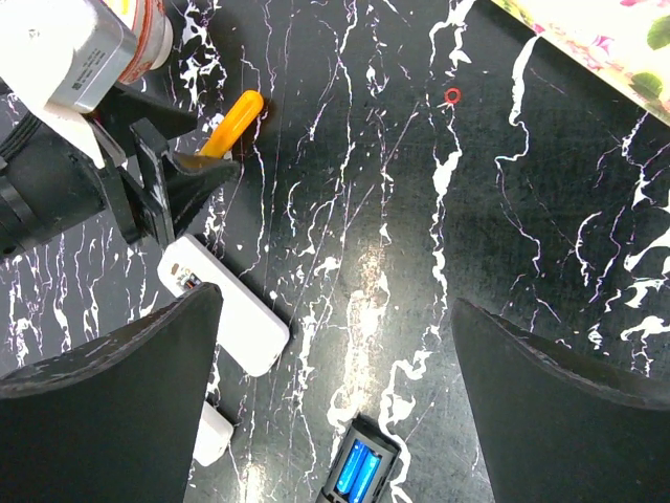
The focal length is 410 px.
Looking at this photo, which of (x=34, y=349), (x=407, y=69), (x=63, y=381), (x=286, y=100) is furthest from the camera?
(x=34, y=349)

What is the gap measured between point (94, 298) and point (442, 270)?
356 millimetres

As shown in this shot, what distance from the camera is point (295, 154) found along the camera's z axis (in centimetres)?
30.0

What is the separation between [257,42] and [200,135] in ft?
0.286

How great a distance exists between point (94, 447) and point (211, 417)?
0.936ft

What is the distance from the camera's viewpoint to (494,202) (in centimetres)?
24.1

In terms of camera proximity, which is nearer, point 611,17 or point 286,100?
point 611,17

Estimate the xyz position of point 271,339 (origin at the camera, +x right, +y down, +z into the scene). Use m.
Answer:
(-0.049, 0.061, 0.300)

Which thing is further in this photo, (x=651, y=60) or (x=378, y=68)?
(x=378, y=68)

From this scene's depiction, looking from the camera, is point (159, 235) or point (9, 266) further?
point (9, 266)

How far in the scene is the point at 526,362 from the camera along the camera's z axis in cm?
9.2

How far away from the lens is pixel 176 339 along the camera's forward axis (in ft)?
0.364

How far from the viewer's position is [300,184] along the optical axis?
11.80 inches

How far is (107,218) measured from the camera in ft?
1.316

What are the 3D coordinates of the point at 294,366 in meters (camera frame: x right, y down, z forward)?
(-0.034, 0.084, 0.312)

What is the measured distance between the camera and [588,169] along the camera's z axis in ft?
0.717

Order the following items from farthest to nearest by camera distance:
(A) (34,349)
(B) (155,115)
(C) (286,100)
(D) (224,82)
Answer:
(A) (34,349)
(D) (224,82)
(C) (286,100)
(B) (155,115)

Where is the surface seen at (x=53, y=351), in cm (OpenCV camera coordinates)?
(-32.2, 10.8, 45.8)

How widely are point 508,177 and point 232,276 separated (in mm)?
210

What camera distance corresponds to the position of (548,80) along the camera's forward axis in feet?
0.736

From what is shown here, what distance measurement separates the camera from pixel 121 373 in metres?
0.085

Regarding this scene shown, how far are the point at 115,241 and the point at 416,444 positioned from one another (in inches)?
12.93

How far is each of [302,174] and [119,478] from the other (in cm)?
24.0
